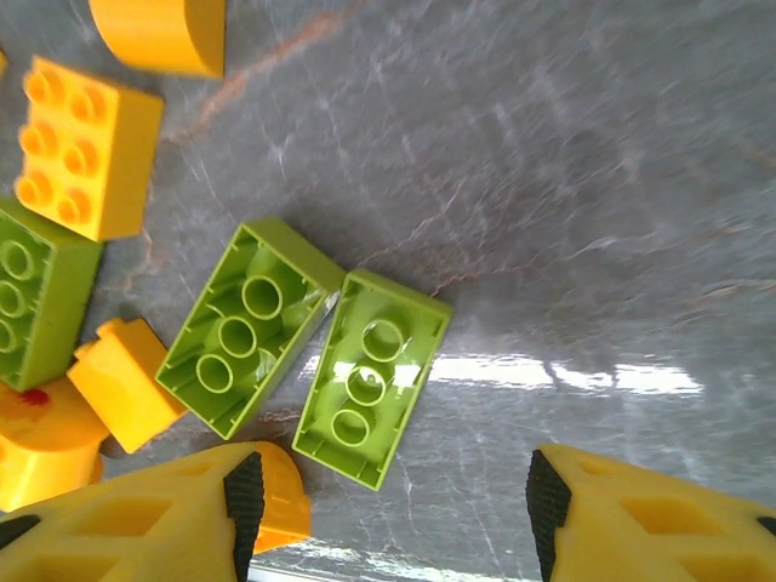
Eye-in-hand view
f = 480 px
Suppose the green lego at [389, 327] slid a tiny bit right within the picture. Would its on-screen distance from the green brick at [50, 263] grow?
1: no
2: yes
2
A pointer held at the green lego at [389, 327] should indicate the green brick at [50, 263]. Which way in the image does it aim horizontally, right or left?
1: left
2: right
1
